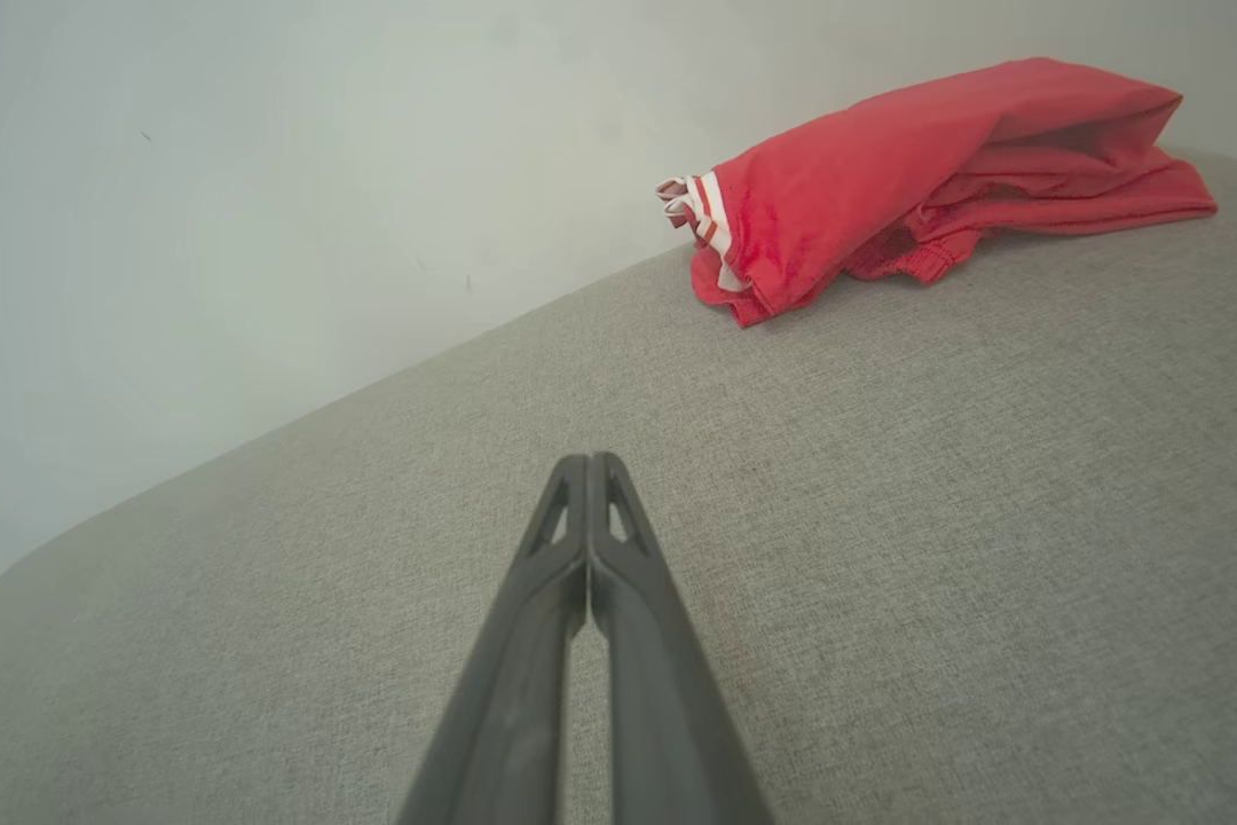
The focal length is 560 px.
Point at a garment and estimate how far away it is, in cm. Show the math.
Location: (942, 172)
Edges: (695, 239), (1166, 124)
Size in pixels = sqrt((1166 - 695)^2 + (239 - 124)^2) = 485 px
Real size ≈ 20.4 cm
Depth = focal length * real size / size in pixels = 560 * 20.4 / 485 = 23.6 cm
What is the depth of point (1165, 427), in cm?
17.1
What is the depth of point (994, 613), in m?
0.152
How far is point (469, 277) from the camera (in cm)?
59.4
